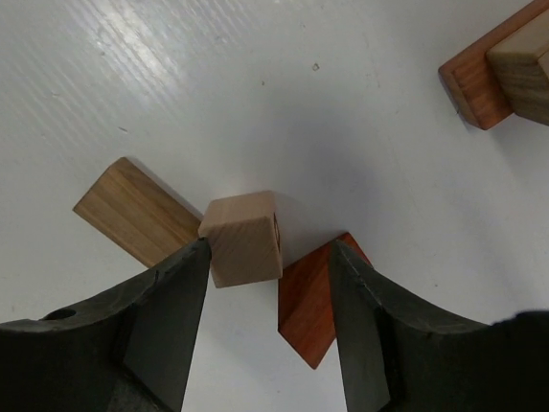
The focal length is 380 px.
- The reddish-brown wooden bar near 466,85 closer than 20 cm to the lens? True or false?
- True
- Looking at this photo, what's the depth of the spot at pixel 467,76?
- Estimated at 14.2 cm.
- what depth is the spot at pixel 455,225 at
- 18.3 cm, roughly.
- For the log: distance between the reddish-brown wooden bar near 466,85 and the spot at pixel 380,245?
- About 8.3 cm apart.
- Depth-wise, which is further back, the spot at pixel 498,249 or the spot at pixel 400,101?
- The spot at pixel 498,249, it's more distant.
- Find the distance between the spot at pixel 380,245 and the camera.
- 18.9 cm.
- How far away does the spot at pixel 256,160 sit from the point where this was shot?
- 17.1 cm from the camera.
